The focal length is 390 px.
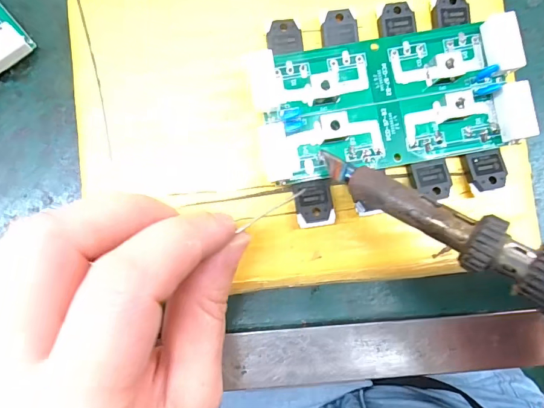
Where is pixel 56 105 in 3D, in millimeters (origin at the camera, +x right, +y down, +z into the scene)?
(-100, -46, 182)

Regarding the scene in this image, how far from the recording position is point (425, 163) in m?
0.165

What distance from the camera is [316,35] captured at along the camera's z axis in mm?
171

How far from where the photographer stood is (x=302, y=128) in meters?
0.161

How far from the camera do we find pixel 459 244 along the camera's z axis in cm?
12.3

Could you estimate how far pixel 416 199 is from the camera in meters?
0.131

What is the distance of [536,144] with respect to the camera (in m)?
0.187

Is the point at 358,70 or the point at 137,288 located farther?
the point at 358,70

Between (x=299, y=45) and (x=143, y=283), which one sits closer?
(x=143, y=283)

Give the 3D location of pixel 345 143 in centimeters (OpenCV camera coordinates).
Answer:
(3.1, -2.5, 16.2)

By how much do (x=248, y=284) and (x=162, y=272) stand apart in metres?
0.069

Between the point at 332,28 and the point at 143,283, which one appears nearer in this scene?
the point at 143,283

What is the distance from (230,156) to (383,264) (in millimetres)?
80

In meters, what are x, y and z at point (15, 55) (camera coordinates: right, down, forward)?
(-0.114, -0.066, 0.174)

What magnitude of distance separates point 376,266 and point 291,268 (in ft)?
0.121

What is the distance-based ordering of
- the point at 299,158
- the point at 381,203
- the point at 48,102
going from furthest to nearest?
the point at 48,102
the point at 299,158
the point at 381,203

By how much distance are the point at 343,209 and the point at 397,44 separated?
0.073 meters

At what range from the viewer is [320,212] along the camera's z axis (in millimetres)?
159

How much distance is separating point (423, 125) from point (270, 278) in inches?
3.56

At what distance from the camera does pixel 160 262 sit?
0.100 m

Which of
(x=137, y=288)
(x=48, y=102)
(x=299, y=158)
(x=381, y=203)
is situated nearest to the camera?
(x=137, y=288)

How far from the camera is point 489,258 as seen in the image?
117 mm

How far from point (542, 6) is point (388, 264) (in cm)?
14.9
